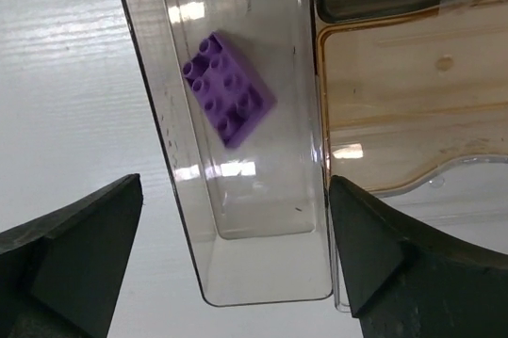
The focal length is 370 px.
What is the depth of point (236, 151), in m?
0.244
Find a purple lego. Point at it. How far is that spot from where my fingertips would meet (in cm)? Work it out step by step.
Where the fingertips would meet: at (234, 184), depth ≈ 14.9 cm
Purple lego: at (233, 94), depth ≈ 19.1 cm
Forward = object depth - fingertip depth = 19.1 - 14.9 = 4.2 cm
Right of the fingertips ≈ -0.2 cm
Down from the fingertips ≈ -4.1 cm
Distance = √(forward² + right² + down²) = √(4.2² + (-0.2)² + (-4.1)²) = 5.9 cm
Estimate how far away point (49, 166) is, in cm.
25.4
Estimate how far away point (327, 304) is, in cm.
29.8
